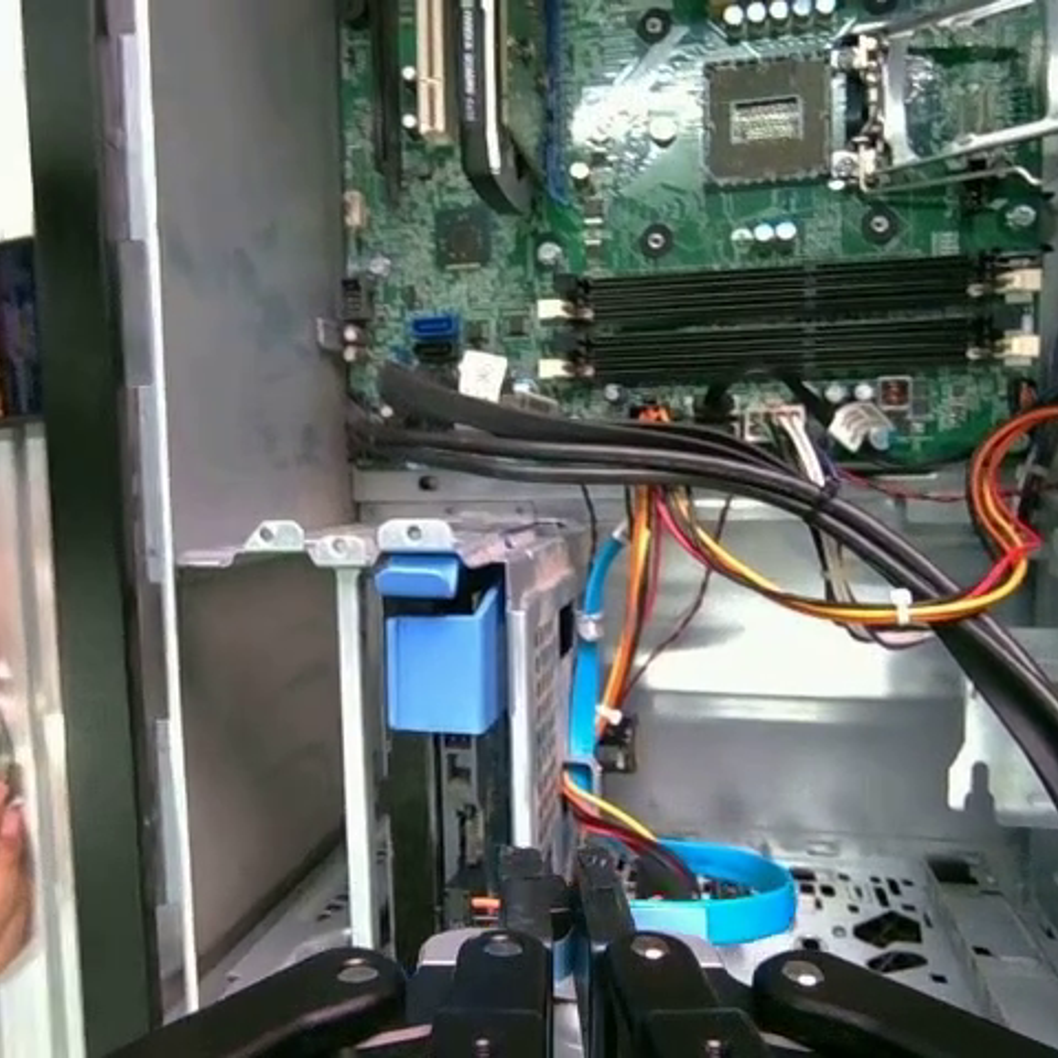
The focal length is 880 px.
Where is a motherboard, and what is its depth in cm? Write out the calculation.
Position in the image: (622, 208)
Edges: (347, 230), (1045, 230)
Size in the image = 1045 - 347 = 698 px
Real size ≈ 24.5 cm
Distance = focal length · real size / size in the image = 880 · 24.5 / 698 = 30.9 cm
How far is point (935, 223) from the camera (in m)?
0.289
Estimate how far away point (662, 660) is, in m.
0.340
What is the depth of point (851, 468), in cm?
30.3
